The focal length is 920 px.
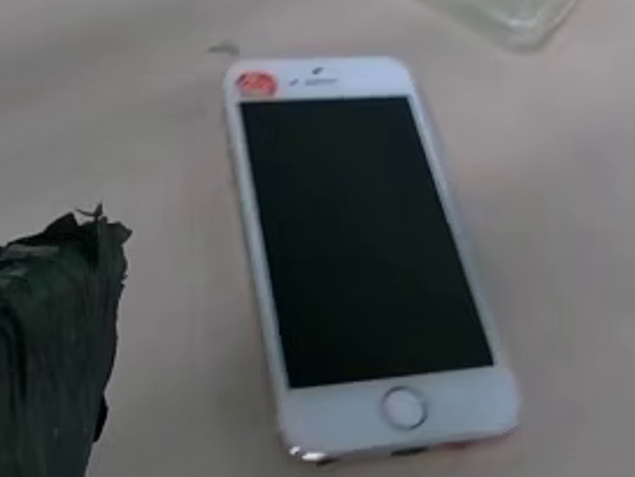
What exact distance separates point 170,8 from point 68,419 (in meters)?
0.19

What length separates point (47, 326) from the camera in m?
0.08

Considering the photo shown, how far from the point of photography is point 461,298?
221 mm

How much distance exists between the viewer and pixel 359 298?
218 mm

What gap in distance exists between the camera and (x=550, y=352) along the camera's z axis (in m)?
0.22

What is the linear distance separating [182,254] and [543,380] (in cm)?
8.8

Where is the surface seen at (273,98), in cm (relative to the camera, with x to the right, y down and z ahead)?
(-1.2, -3.9, 25.4)

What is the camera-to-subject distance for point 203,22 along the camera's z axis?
0.26m

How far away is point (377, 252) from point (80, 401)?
14.1 cm

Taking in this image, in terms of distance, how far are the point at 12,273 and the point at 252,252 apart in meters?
0.14

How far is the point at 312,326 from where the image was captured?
0.21 metres

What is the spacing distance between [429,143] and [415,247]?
0.04 m

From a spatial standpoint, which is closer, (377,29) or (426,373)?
(426,373)

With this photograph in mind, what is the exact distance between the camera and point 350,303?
21.6cm

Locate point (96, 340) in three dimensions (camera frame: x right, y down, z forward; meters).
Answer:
(-0.022, 0.010, 0.093)

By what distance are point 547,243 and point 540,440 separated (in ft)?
0.18

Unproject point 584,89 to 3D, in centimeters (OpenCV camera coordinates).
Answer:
(8.0, -4.5, 27.2)

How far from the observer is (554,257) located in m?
0.23

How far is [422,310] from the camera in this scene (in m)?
0.22
